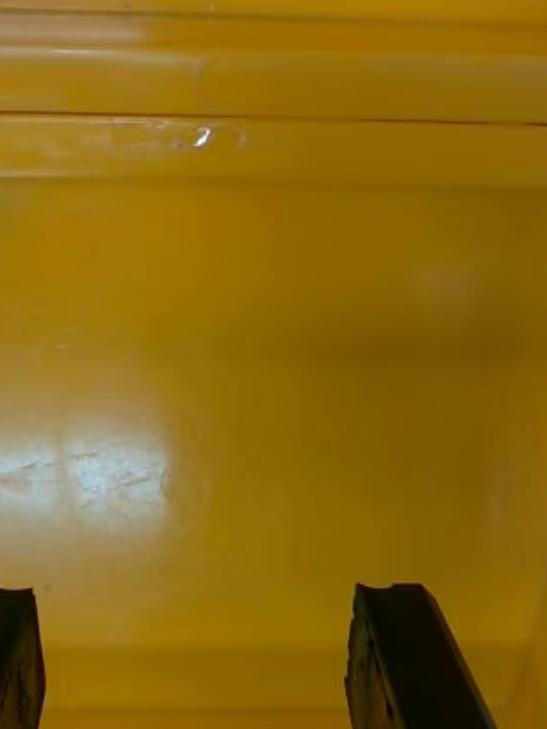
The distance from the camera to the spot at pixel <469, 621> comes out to 33.2 cm.
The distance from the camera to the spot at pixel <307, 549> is 30.1 cm.
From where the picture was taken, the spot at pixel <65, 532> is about 28.3 cm away.
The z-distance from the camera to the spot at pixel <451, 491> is 29.4 cm.
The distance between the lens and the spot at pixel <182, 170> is 16.1 cm.
